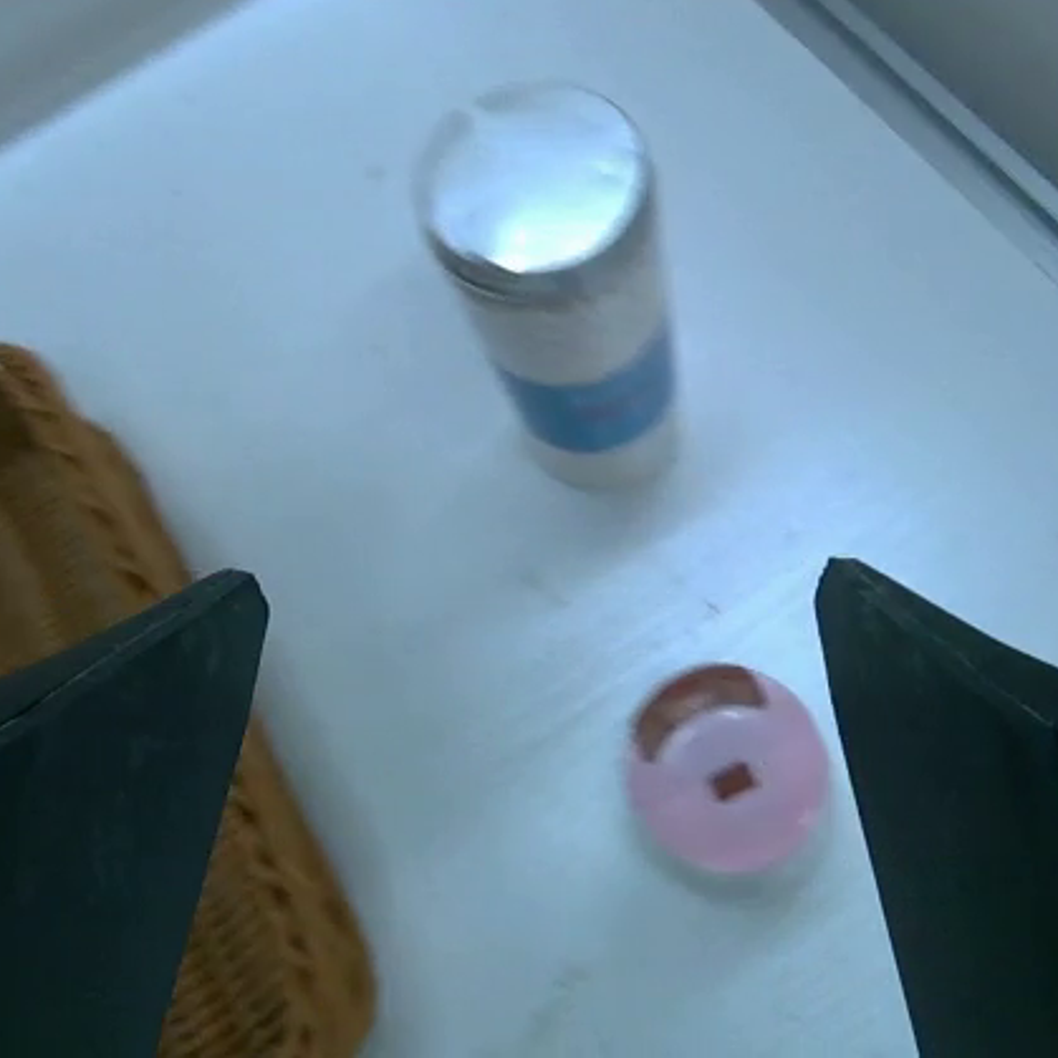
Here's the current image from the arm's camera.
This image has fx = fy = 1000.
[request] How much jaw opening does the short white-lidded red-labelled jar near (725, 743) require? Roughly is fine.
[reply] About 5 cm across.
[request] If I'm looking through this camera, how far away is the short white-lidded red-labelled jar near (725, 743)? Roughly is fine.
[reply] 23 cm from the camera.
